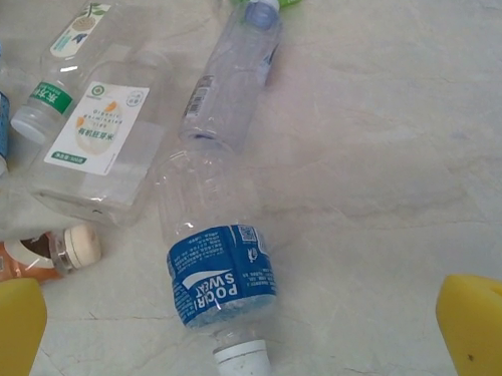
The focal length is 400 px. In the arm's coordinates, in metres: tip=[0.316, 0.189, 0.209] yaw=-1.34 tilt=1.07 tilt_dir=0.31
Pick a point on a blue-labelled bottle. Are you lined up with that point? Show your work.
Blue-labelled bottle: pixel (216, 273)
Where the gripper would land, going straight down: (284, 374)
Offset right in the picture ≈ -0.033 m
Offset up in the picture ≈ 0.048 m
Picture right, in the arm's axes = (cos(yaw), sin(yaw)) = (cos(-1.34), sin(-1.34)) = (0.229, -0.973)
Picture up, in the arm's axes = (-sin(yaw), cos(yaw)) = (0.973, 0.229)
Move = offset right × picture right + offset up × picture up = -0.033 × (0.229, -0.973) + 0.048 × (0.973, 0.229) = (0.039, 0.043) m
Goal = tip + move = (0.316, 0.189) + (0.039, 0.043) = (0.355, 0.232) m
Distance to move = √(0.039² + 0.043²) = 0.058 m
Lined up (within 0.02 m)? 0.058 ≥ 0.02, so no
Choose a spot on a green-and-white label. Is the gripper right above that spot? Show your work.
Green-and-white label: pixel (68, 52)
Where the gripper would land, going straight down: (284, 374)
Offset right in the picture ≈ -0.180 m
Offset up in the picture ≈ 0.262 m
Picture right, in the arm's axes = (cos(yaw), sin(yaw)) = (cos(-1.34), sin(-1.34)) = (0.229, -0.973)
Picture up, in the arm's axes = (-sin(yaw), cos(yaw)) = (0.973, 0.229)
Move = offset right × picture right + offset up × picture up = -0.180 × (0.229, -0.973) + 0.262 × (0.973, 0.229) = (0.214, 0.235) m
Goal = tip + move = (0.316, 0.189) + (0.214, 0.235) = (0.530, 0.424) m
Distance to move = √(0.214² + 0.235²) = 0.318 m
Lined up (within 0.02 m)? 0.318 ≥ 0.02, so no
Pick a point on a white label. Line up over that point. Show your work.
White label: pixel (102, 137)
Where the gripper would land, going straight down: (284, 374)
Offset right in the picture ≈ -0.131 m
Offset up in the picture ≈ 0.164 m
Picture right, in the arm's axes = (cos(yaw), sin(yaw)) = (cos(-1.34), sin(-1.34)) = (0.229, -0.973)
Picture up, in the arm's axes = (-sin(yaw), cos(yaw)) = (0.973, 0.229)
Move = offset right × picture right + offset up × picture up = -0.131 × (0.229, -0.973) + 0.164 × (0.973, 0.229) = (0.130, 0.165) m
Goal = tip + move = (0.316, 0.189) + (0.130, 0.165) = (0.446, 0.354) m
Distance to move = √(0.130² + 0.165²) = 0.210 m
Lined up before moving (within 0.02 m)? 0.210 ≥ 0.02, so no
